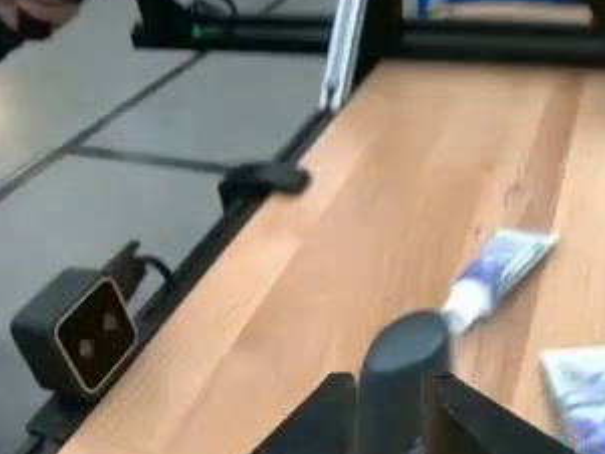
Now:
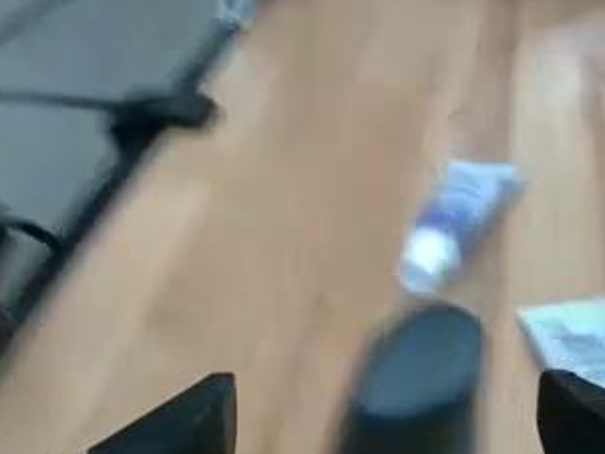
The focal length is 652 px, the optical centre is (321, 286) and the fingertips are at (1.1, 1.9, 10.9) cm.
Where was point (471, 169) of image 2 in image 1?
[515, 235]
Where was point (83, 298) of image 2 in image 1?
[191, 320]
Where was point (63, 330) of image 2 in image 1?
[176, 342]
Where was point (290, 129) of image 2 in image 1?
[367, 196]
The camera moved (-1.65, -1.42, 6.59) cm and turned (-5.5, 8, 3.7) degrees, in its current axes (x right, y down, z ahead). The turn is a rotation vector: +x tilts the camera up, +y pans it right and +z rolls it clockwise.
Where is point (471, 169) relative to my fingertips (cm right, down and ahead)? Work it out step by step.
Same point in image 1: (515, 235)
Lens distortion: small
With the camera's turn undone = (515, 235) rotated by (5.5, -8, -3.7) degrees = (415, 164)
Parallax in x = 415 - 471 = -56 px
Pixels from centre = 415 - 321 = 94 px
Depth = (focal length * move right - pixels from centre * move ahead) / parallax = (652 * (-1.65) - 94 * 6.59) / (-56) = (-1075.8 - 619.46) / (-56) = -1695.26 / (-56) = 30.3 cm
Right of the camera = (x - centre x) * depth / focal length = (471 - 321) * 30.3 / 652 = 7.0 cm
Down from the camera = (y - centre y) * depth / focal length = (169 - 286) * 30.3 / 652 = -5.4 cm
From the fingertips = (right, down, depth) - fingertips = (7.0, -5.4, 30.3) - (1.1, 1.9, 10.9) = (5.9, -7.3, 19.4) cm
Would closing now pinch that exact spot? no
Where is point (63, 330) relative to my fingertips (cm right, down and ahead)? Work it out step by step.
Same point in image 1: (176, 342)
Lens distortion: small
With the camera's turn undone = (176, 342) rotated by (5.5, -8, -3.7) degrees = (80, 293)
Parallax in y = 293 - 330 = -37 px
Pixels from centre = 293 - 286 = 7 px
Depth = (focal length * move down - pixels from centre * move ahead) / parallax = (652 * (-1.42) - 7 * 6.59) / (-37) = (-925.84 - 46.13) / (-37) = -971.97 / (-37) = 26.3 cm
Right of the camera = (x - centre x) * depth / focal length = (63 - 321) * 26.3 / 652 = -10.4 cm
Down from the camera = (y - centre y) * depth / focal length = (330 - 286) * 26.3 / 652 = 1.8 cm
From the fingertips = (right, down, depth) - fingertips = (-10.4, 1.8, 26.3) - (1.1, 1.9, 10.9) = (-11.5, -0.1, 15.4) cm
Would closing now pinch that exact spot? no
